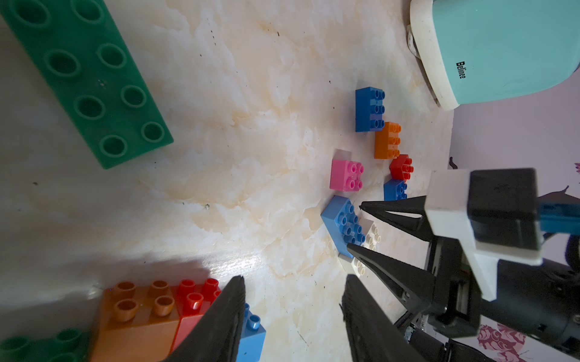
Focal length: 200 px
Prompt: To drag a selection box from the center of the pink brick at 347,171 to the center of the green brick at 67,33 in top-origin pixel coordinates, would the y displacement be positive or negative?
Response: negative

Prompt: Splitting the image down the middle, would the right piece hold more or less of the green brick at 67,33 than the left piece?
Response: less

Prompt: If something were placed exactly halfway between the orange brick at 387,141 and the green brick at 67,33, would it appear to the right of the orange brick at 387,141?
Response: no

